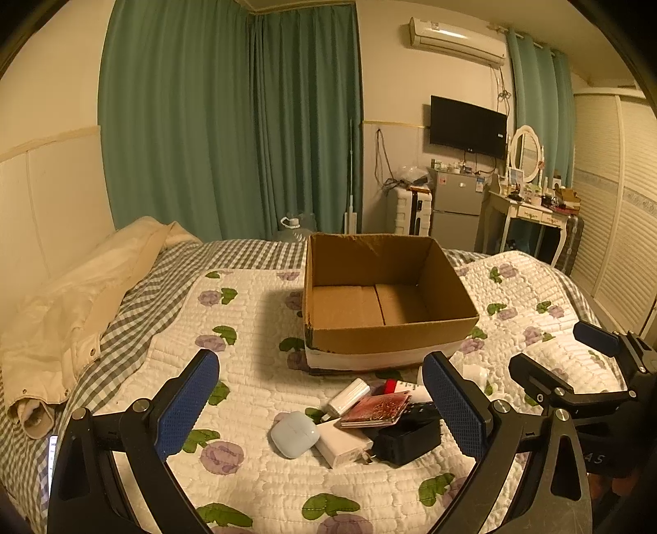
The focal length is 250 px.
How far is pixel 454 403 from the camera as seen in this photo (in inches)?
3.07

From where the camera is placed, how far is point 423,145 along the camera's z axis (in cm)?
175.5

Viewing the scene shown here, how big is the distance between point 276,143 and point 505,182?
2.001 metres

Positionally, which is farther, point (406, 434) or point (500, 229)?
point (500, 229)

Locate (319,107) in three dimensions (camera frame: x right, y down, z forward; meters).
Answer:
(0.003, -1.477, 1.776)

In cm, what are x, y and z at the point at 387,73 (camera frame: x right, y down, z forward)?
(56.4, -172.9, 152.1)

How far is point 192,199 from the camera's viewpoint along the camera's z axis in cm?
125.5

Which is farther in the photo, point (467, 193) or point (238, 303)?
point (467, 193)

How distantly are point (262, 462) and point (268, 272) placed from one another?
35.9 centimetres

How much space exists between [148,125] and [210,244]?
825 millimetres

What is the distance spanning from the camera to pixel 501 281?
438 millimetres

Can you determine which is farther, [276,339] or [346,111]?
[346,111]

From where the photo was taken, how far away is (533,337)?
29.4cm

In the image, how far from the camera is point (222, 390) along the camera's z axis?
0.281m

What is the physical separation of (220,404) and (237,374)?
0.054 m

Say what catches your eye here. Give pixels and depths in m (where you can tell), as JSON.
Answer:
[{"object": "phone", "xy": [52, 456]}, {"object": "white charger", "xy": [343, 445], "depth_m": 0.222}, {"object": "pale blue earbud case", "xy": [294, 440], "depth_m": 0.228}, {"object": "cream jacket", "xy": [78, 304]}, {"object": "white power bank", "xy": [349, 396], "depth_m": 0.273}, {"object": "red patterned card case", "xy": [376, 410], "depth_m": 0.245}]

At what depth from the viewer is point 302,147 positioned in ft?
6.507

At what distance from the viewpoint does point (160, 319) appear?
35.5 cm
